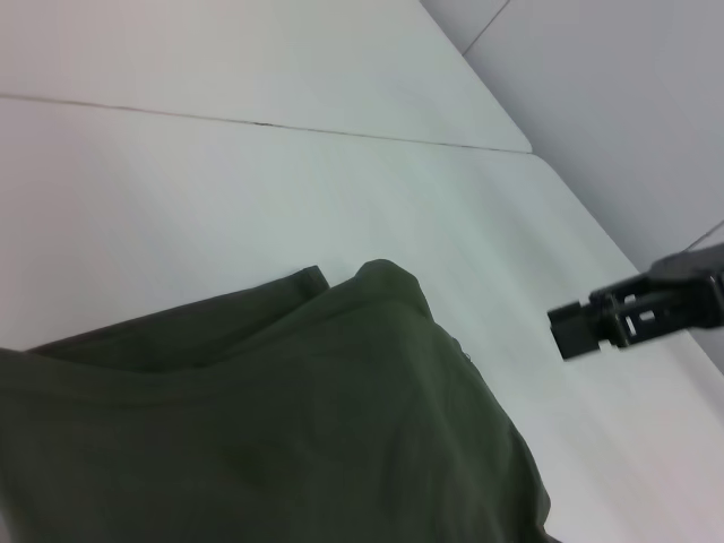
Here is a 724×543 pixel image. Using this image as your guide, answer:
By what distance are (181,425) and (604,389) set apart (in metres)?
0.389

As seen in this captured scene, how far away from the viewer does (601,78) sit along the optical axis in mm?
824

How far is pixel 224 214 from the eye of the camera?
41.1cm

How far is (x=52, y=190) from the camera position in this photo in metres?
0.343

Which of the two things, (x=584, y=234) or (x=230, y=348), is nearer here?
(x=230, y=348)

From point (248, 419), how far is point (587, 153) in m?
0.664

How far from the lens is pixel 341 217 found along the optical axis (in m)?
0.488

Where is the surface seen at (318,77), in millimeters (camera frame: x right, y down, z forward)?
(-31, -174, 607)

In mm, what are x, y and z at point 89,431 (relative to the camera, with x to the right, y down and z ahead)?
(-102, 61, 269)

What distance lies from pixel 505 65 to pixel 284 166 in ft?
1.683

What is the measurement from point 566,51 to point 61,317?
725mm

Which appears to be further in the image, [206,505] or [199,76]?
[199,76]

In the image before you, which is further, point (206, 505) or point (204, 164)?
point (204, 164)

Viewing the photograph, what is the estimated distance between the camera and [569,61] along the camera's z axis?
84.3 cm

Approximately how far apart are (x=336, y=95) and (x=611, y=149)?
0.390m

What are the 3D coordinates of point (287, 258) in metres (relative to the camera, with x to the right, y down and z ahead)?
(-0.040, -0.010, 0.421)

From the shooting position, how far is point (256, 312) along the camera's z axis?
369mm

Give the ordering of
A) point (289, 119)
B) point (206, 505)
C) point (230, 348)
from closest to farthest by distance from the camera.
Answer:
point (206, 505) < point (230, 348) < point (289, 119)

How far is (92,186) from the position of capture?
36.1 centimetres

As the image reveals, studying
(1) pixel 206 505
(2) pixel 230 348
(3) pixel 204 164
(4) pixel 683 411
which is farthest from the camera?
(4) pixel 683 411

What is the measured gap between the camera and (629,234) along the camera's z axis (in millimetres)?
828

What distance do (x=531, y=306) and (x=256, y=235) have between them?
27.1cm

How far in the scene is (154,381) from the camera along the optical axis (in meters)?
0.300
